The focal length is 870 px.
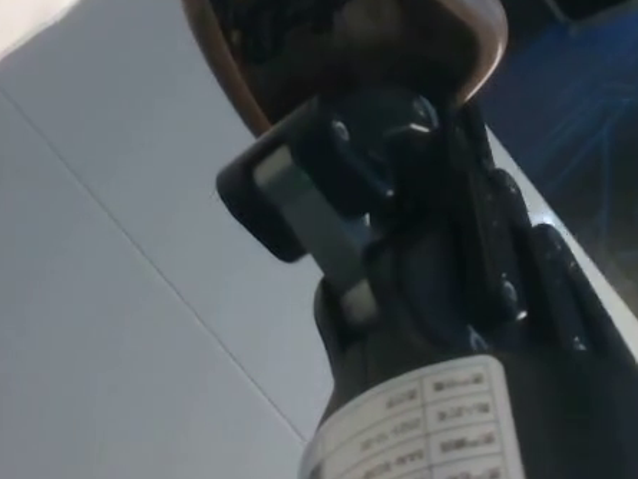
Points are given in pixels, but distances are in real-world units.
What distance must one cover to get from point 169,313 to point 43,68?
0.393m

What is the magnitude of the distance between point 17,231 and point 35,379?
0.710 ft

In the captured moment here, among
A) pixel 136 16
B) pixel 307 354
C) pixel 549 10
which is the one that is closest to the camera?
pixel 136 16

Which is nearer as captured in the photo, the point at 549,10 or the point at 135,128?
the point at 135,128

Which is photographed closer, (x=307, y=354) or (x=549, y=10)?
(x=307, y=354)

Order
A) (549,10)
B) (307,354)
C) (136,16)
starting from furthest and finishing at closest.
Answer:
(549,10) > (307,354) > (136,16)

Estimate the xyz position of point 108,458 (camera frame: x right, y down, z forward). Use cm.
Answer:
(-31.4, 32.6, 131.1)

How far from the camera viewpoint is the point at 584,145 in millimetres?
2330

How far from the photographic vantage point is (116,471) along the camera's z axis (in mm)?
1318

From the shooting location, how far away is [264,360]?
4.435ft

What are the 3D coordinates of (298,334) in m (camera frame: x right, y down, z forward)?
(-0.031, 0.149, 1.361)

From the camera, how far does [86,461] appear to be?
1304mm

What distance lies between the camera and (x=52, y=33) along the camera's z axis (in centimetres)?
119.2

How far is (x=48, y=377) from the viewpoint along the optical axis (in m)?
1.271

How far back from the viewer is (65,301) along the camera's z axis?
1.261 m

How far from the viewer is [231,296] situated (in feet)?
4.337

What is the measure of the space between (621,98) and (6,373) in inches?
69.04

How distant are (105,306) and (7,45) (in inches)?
26.15

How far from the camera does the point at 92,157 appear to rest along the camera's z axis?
4.058 ft

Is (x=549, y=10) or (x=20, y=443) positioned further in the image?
(x=549, y=10)

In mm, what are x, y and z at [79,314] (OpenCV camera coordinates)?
(-347, 109, 1268)

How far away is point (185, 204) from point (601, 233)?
145.4 cm

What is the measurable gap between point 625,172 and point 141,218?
1556mm
